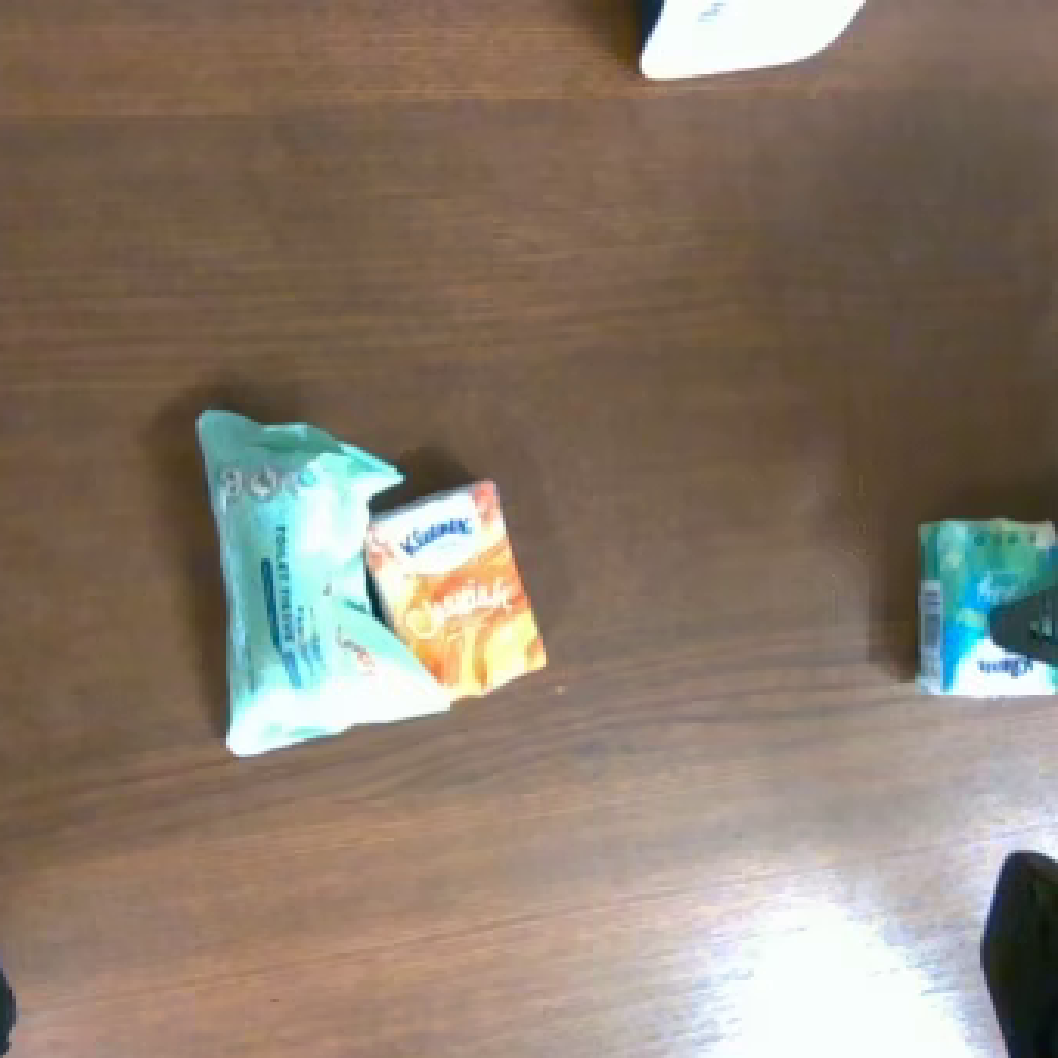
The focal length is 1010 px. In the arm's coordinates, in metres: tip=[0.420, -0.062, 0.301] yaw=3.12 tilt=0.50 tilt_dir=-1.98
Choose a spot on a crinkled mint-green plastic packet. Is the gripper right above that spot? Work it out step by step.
Crinkled mint-green plastic packet: pixel (324, 668)
Where the gripper would land: (342, 658)
Offset right in the image ≈ -0.007 m
Offset up in the image ≈ -0.003 m
Image right, in the arm's axes = (cos(yaw), sin(yaw)) = (cos(3.12), sin(3.12)) = (-1.000, 0.022)
Image up, in the arm's axes = (-sin(yaw), cos(yaw)) = (-0.022, -1.000)
Move = offset right * image right + offset up * image up = -0.007 * (-1.000, 0.022) + (-0.003) * (-0.022, -1.000) = (0.007, 0.003) m
Goal = tip + move = (0.420, -0.062) + (0.007, 0.003) = (0.427, -0.059) m
Distance to move = sqrt(0.007^2 + 0.003^2) = 0.008 m
Lined up (within 0.02 m)? 0.008 < 0.02, so yes
